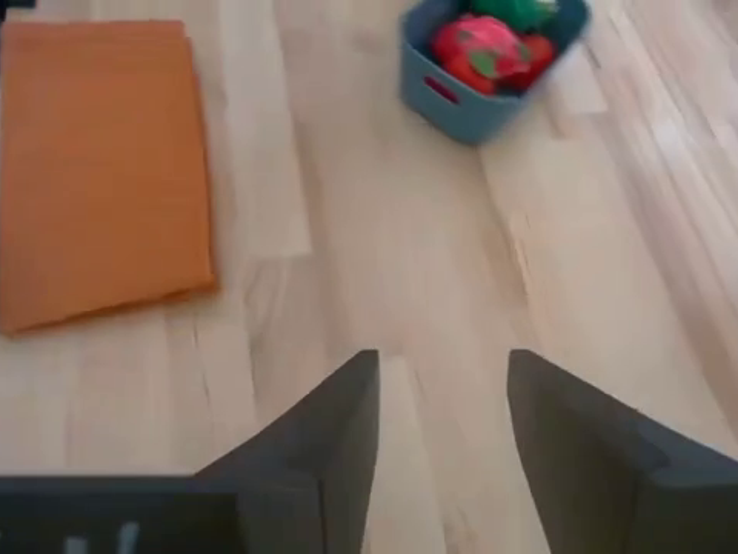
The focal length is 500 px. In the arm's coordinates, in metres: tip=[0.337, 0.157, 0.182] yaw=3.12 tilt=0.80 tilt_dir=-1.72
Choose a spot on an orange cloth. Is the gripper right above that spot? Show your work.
Orange cloth: at (102, 139)
Spot straight below the gripper: (376, 457)
Error right in the picture ≈ -0.186 m
Error up in the picture ≈ 0.190 m
Picture right, in the arm's axes = (cos(yaw), sin(yaw)) = (cos(3.12), sin(3.12)) = (-1.000, 0.022)
Picture up, in the arm's axes = (-sin(yaw), cos(yaw)) = (-0.022, -1.000)
Move = error right × picture right + error up × picture up = -0.186 × (-1.000, 0.022) + 0.190 × (-0.022, -1.000) = (0.182, -0.194) m
New position = tip + move = (0.337, 0.157) + (0.182, -0.194) = (0.519, -0.037) m
Length of the move = √(0.182² + (-0.194)²) = 0.266 m
Lined up (within 0.02 m)? 0.266 ≥ 0.02, so no
